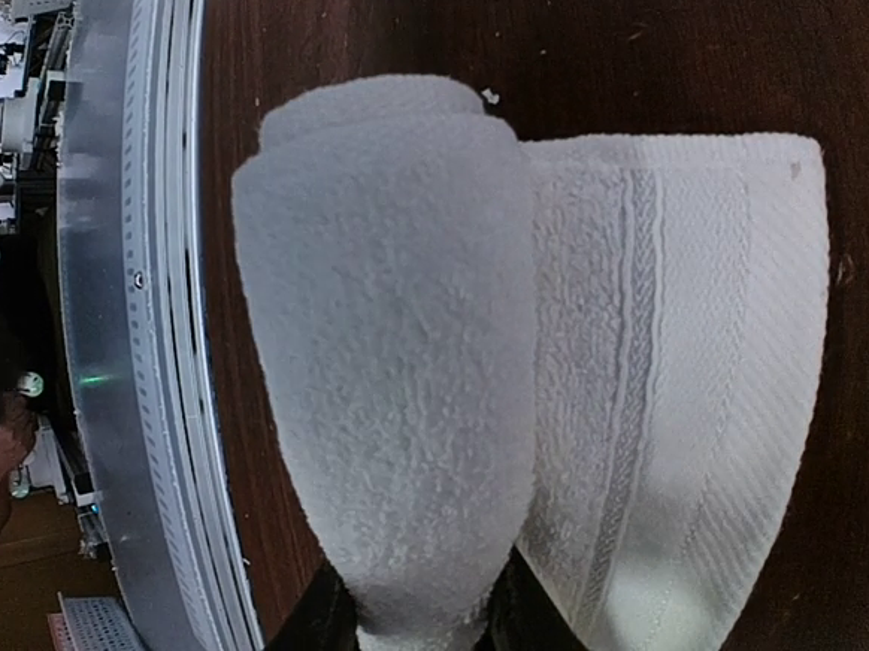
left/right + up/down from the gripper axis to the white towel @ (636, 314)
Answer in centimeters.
3.5 cm right and 5.2 cm up.
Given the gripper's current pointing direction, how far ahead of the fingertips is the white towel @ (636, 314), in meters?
0.007 m.
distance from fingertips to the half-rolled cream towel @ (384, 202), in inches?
2.9 in.
